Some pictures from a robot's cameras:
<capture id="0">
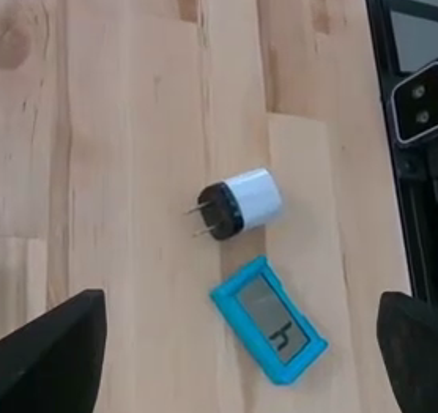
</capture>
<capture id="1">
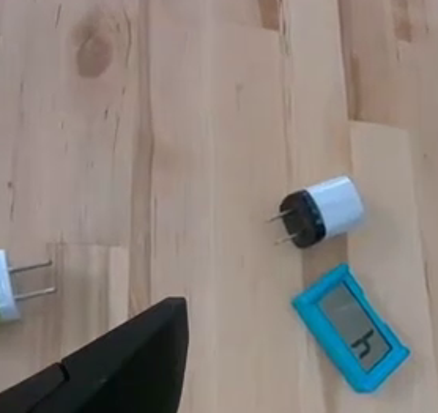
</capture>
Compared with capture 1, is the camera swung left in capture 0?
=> No.
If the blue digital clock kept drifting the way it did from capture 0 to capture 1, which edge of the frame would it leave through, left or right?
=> Right.
